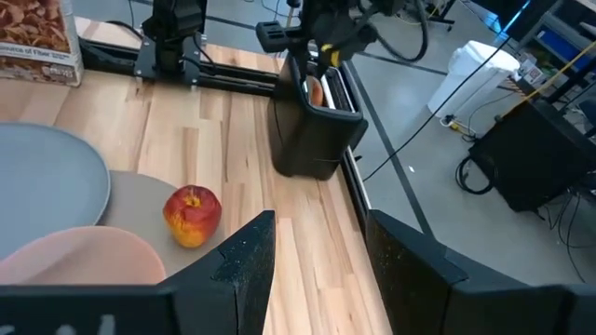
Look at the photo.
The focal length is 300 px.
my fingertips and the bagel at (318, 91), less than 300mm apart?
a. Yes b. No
b
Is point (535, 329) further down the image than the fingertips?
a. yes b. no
a
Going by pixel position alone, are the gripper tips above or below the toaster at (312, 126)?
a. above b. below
b
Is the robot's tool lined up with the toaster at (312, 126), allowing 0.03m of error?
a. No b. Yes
a
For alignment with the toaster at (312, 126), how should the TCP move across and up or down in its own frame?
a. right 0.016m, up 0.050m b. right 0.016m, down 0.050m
b
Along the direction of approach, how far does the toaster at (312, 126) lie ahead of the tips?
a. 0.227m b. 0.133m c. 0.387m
c
